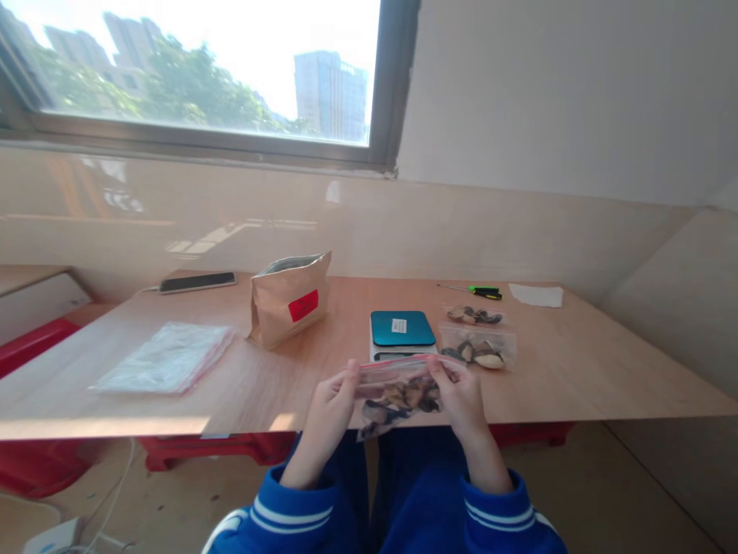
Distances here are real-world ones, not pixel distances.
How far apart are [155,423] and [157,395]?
0.047m

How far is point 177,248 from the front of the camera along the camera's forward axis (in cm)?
232.8

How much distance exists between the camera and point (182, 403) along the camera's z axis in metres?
0.379

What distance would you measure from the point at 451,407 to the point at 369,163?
2.089 feet

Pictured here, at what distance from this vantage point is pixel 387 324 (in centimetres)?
53.0

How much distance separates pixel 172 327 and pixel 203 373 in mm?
158

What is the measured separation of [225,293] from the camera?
2.143 feet

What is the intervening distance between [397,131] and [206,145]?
0.424 meters

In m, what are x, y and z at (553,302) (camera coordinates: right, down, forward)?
(0.543, 0.102, 0.684)

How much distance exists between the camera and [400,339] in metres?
0.491

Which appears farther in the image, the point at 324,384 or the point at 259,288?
the point at 259,288

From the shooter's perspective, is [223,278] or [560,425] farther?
[560,425]

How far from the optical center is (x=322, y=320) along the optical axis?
57.9cm

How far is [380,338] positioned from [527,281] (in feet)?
1.855

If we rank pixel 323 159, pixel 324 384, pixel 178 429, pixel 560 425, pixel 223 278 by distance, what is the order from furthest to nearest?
pixel 560 425 → pixel 223 278 → pixel 323 159 → pixel 178 429 → pixel 324 384

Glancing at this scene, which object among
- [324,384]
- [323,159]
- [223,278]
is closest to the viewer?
[324,384]

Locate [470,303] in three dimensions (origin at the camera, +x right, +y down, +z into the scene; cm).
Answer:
(28.5, 9.9, 66.7)

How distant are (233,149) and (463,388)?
743 mm

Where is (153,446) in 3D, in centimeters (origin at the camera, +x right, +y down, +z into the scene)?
(-56.2, 59.3, 68.2)

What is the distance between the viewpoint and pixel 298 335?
523mm

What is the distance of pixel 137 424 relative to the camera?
0.354 metres

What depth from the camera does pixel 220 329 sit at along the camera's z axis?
20.50 inches
